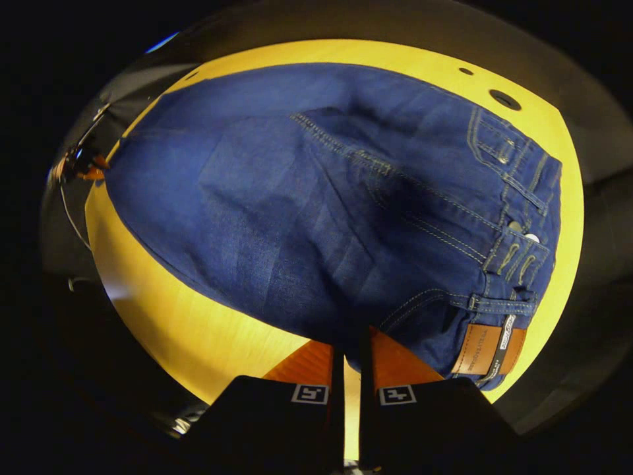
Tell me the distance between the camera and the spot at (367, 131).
About 16.7 cm

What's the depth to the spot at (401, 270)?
About 14.0 cm

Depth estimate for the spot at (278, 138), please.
About 17.7 cm

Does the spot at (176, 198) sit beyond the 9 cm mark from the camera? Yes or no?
Yes

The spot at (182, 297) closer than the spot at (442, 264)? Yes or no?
No

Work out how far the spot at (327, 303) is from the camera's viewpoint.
About 14.2 cm

